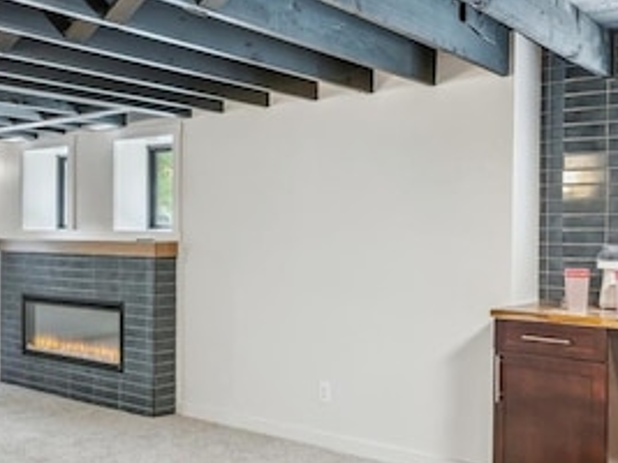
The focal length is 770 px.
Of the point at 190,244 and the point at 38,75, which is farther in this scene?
the point at 190,244

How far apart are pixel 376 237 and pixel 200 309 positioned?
1542 mm

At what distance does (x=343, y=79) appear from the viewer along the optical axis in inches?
164

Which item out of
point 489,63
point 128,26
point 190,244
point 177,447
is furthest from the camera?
point 190,244

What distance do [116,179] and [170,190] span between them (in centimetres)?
43

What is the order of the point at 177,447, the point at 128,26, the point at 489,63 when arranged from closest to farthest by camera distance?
the point at 128,26 < the point at 489,63 < the point at 177,447

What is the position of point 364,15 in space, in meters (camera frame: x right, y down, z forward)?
(0.20, -0.78, 2.78)

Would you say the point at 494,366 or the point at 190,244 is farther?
the point at 190,244

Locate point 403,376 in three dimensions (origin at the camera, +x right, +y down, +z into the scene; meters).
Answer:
(0.52, 0.80, 4.22)

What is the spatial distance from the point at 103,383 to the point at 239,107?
224 cm

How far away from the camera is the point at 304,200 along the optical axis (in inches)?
184

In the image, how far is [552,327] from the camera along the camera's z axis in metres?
3.53

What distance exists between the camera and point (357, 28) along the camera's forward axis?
138 inches

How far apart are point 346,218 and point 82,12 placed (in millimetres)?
2075

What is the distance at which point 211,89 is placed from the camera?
4673 mm

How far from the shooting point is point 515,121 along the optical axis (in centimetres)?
388

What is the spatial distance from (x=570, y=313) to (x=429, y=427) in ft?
3.49

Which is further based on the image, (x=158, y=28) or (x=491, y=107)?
(x=491, y=107)

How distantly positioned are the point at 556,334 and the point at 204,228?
2.56 m

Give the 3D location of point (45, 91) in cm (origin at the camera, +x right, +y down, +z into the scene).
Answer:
(-158, -84, 459)

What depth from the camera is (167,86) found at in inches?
171

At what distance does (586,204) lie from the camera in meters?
4.03

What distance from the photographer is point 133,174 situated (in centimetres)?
596
